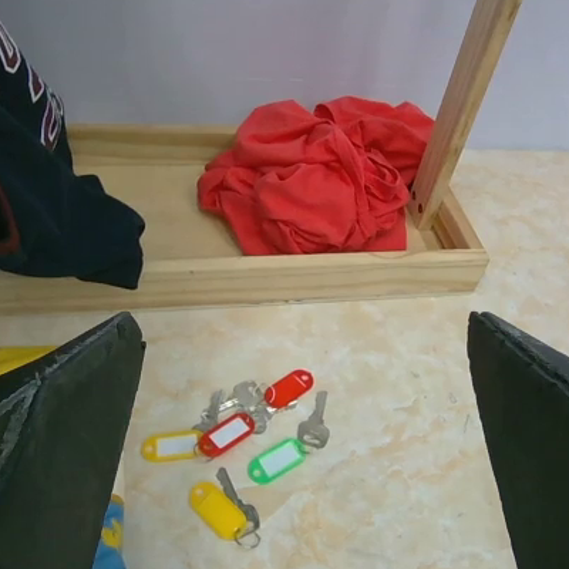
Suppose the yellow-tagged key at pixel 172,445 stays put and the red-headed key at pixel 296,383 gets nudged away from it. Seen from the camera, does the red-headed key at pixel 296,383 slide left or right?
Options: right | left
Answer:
right
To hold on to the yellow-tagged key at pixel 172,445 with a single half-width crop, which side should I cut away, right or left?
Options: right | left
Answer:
right
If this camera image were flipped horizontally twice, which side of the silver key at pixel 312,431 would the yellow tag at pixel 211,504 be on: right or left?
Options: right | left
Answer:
left
